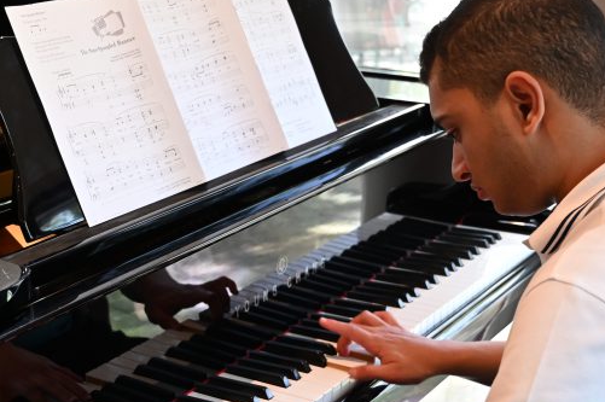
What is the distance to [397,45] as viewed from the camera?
4.06 meters

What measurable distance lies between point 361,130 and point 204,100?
472 millimetres

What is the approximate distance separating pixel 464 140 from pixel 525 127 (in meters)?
0.09

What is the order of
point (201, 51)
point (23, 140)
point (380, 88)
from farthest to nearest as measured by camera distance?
point (380, 88)
point (201, 51)
point (23, 140)

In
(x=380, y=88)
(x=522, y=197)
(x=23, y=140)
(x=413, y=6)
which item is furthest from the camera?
(x=413, y=6)

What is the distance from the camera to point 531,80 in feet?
4.20

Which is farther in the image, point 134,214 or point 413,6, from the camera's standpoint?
point 413,6

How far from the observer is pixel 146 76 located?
6.02 ft

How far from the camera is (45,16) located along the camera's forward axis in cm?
172

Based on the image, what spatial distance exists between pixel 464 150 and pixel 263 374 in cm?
61

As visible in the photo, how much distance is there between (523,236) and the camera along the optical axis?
257cm

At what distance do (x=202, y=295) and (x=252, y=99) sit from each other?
1.38ft

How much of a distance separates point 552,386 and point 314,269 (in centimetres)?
108

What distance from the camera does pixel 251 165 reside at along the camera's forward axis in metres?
2.02

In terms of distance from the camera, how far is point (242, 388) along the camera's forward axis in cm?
176

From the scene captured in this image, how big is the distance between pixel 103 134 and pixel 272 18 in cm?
60

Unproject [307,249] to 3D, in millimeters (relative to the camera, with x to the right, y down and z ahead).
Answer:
(9, 95, 2159)

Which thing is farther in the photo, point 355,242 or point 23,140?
point 355,242

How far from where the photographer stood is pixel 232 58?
2.04 meters

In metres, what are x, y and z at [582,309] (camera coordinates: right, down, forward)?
(0.28, 0.11, 1.11)

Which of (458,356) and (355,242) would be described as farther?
(355,242)

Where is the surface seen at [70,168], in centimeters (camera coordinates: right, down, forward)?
(-35, -5, 167)

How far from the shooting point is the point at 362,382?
1.86 metres
